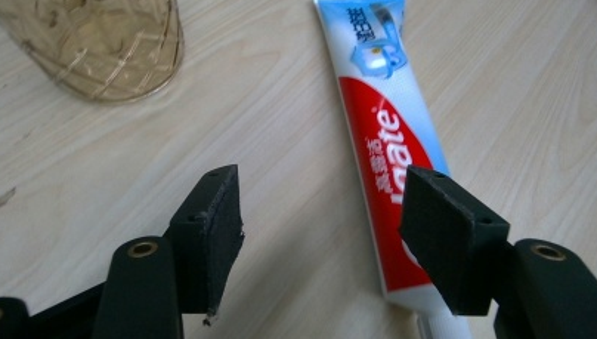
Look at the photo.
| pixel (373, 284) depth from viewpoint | 146 millimetres. |
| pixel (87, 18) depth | 125 millimetres. |
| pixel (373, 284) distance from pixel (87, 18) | 164 millimetres. |
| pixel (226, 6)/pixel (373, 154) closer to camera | Pixel (373, 154). |
